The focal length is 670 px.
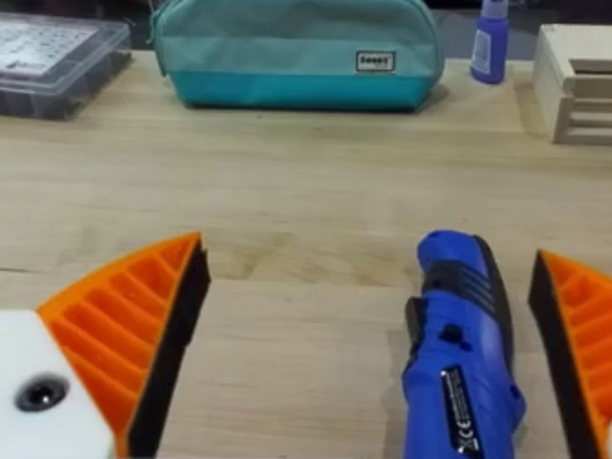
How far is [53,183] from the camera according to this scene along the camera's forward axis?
19.70 inches

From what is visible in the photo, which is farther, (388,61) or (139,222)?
(388,61)

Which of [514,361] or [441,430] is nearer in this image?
[441,430]

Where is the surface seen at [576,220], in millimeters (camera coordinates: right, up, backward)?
(183, 6, -442)

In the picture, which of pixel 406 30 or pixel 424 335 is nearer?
pixel 424 335

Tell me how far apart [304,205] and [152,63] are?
0.276m

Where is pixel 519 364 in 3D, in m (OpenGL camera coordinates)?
(0.114, -0.072, -0.353)

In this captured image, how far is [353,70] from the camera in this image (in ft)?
1.810

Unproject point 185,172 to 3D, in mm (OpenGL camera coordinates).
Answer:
(-89, 43, -504)

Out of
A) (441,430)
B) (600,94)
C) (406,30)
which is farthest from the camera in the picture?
(406,30)

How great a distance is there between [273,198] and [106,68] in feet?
0.815

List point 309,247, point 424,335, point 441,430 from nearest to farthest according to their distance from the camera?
1. point 441,430
2. point 424,335
3. point 309,247

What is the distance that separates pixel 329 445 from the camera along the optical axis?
32.4cm

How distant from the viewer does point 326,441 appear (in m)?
0.325

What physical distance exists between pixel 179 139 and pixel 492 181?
248 millimetres

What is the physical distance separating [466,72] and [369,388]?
1.226ft

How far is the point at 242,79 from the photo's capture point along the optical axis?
1.853 feet

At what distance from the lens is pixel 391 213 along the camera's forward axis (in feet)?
1.497

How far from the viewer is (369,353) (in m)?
0.364

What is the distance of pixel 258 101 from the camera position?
22.46 inches

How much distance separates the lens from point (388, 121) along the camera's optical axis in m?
0.553

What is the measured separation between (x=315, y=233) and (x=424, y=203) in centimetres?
8.2

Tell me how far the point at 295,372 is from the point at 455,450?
112mm
